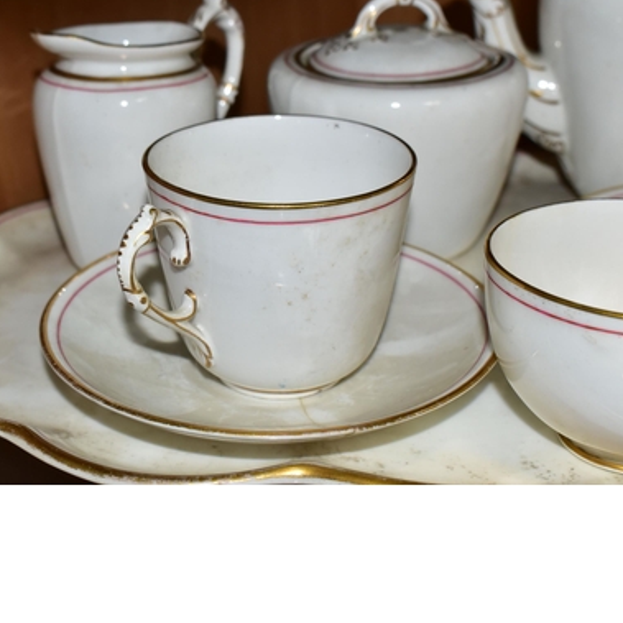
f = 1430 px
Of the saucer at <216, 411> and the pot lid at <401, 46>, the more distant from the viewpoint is the pot lid.
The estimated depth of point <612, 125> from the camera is 55.9 cm.
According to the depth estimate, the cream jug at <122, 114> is 52.7 cm from the camera.
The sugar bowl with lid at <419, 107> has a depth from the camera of 51.7 cm.
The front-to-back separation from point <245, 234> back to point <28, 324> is 9.3 cm.
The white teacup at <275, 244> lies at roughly 43.7 cm from the camera.
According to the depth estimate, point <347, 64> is 53.9 cm from the camera.
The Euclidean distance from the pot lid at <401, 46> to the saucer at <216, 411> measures 16.4 cm.
